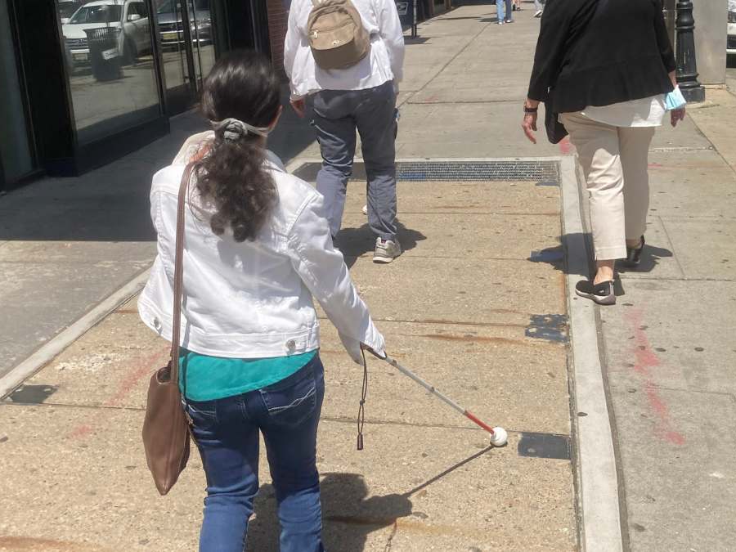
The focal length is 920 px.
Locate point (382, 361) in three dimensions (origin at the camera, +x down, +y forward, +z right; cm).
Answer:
(42, 456, 7)

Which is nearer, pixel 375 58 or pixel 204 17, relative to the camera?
pixel 375 58

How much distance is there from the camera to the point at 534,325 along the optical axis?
486cm

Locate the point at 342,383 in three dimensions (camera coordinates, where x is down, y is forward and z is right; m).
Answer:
(0.50, 4.25, -0.12)

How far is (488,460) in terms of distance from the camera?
3559 mm

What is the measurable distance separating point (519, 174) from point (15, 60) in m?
4.69

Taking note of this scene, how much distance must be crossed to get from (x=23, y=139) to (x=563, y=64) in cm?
548

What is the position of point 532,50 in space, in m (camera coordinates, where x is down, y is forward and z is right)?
(-4.44, 18.23, 3.24)

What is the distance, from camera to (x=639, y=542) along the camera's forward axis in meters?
3.01

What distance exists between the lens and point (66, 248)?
6424 millimetres

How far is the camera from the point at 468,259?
5.97 meters

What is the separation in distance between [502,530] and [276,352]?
1204 millimetres

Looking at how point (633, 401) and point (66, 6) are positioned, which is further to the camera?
point (66, 6)

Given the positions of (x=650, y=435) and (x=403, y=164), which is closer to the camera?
(x=650, y=435)

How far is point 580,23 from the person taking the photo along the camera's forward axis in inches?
195

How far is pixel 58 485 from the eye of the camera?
344cm

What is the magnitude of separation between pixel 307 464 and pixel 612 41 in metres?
3.34

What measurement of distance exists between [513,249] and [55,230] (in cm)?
339

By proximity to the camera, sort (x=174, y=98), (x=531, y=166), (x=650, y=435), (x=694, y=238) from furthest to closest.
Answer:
1. (x=174, y=98)
2. (x=531, y=166)
3. (x=694, y=238)
4. (x=650, y=435)

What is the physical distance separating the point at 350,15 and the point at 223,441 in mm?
3430

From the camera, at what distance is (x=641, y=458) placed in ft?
11.6

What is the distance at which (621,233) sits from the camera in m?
5.17

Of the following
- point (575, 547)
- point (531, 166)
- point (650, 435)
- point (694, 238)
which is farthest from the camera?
point (531, 166)
